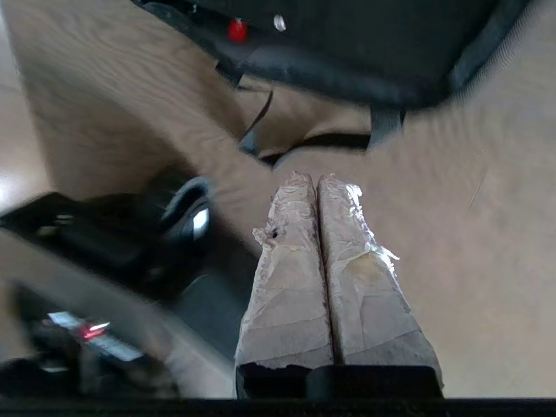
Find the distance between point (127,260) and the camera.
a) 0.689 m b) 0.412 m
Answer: b) 0.412 m
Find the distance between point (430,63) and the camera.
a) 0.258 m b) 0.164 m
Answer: a) 0.258 m
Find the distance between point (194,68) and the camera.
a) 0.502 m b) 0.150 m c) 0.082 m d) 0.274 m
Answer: a) 0.502 m
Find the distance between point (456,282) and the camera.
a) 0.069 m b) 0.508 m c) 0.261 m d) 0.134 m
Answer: b) 0.508 m
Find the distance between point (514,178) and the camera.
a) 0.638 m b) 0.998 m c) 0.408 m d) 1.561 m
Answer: c) 0.408 m
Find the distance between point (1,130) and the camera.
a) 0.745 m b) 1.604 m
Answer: a) 0.745 m
